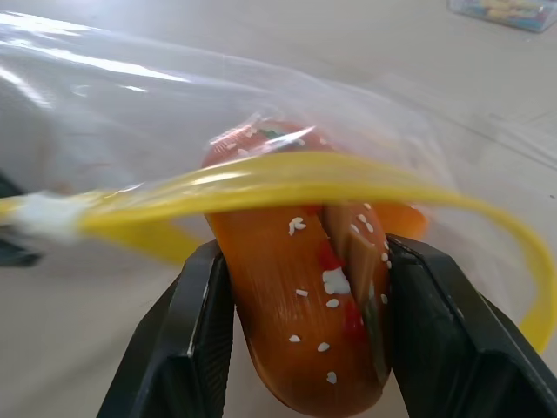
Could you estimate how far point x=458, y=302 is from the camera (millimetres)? About 62 mm
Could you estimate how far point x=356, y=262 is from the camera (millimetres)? About 71 mm
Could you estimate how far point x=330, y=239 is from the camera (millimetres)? About 73 mm
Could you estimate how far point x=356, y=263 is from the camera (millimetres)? About 71 mm
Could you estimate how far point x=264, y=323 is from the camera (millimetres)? About 70 mm
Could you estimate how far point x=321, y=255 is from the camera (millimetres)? About 70 mm
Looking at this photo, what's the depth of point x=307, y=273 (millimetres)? About 69 mm
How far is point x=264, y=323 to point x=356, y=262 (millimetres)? About 23 mm
